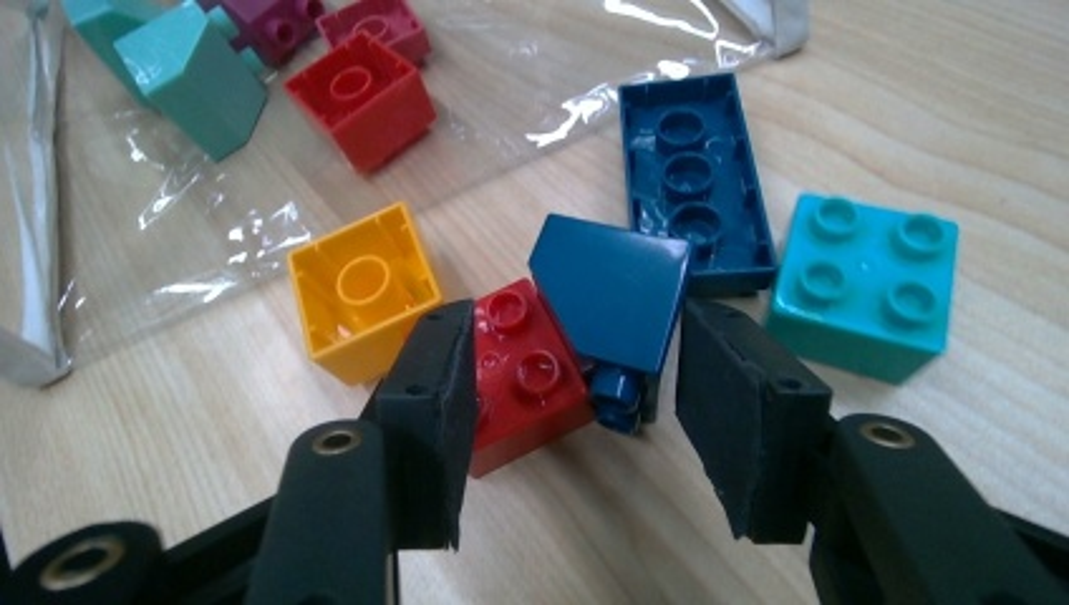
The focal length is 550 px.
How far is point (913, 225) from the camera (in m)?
0.112
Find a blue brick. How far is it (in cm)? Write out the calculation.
Position in the image: (689, 155)
Endpoints: (631, 202), (754, 175)
Size in pixels = √((754 − 631)² + (202 − 175)²) = 126 px
Real size ≈ 3.0 cm
Distance from the camera = focal length × real size / size in pixels = 550 × 3.0 / 126 = 13.1 cm
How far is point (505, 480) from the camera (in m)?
0.122
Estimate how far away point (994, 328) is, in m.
0.120
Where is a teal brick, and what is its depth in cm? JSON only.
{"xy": [197, 84], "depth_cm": 16.6}
